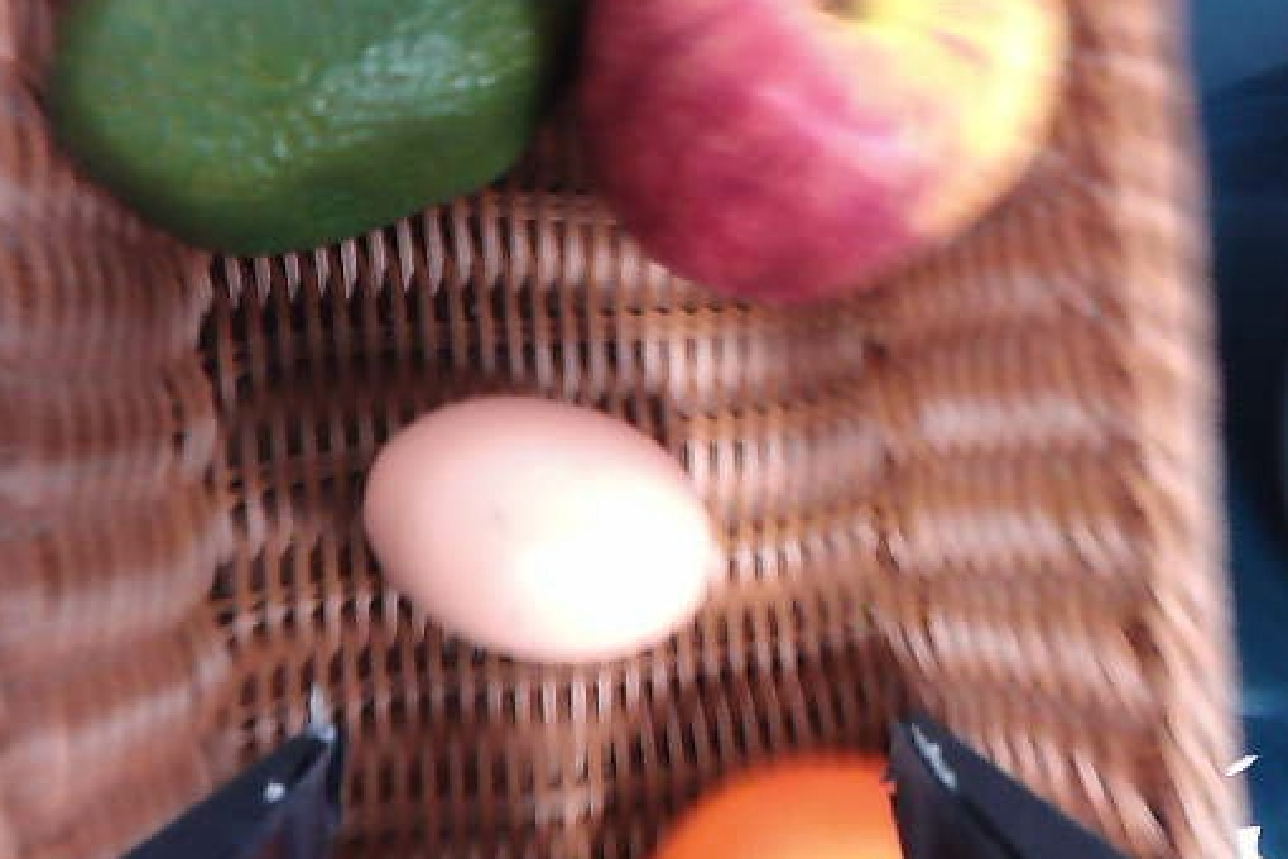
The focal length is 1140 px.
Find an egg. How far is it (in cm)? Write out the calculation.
Location: (536, 524)
Opposite edges: (366, 487), (712, 573)
Span in pixels = sqrt((712 - 366)**2 + (573 - 487)**2) = 357 px
Physical span ~ 6.0 cm
Depth = focal length * physical span / span in pixels = 1140 * 6.0 / 357 = 19.2 cm
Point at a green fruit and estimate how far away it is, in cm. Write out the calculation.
Location: (311, 56)
Opposite edges: (56, 63), (559, 63)
Span in pixels = 559 - 56 = 503 px
Physical span ~ 7.4 cm
Depth = focal length * physical span / span in pixels = 1140 * 7.4 / 503 = 16.8 cm
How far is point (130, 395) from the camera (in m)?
0.190
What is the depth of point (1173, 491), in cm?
18.8
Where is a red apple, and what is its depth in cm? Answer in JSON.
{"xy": [824, 77], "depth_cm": 15.8}
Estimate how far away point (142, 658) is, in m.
0.190
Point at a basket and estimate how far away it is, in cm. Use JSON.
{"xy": [953, 466], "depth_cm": 21.9}
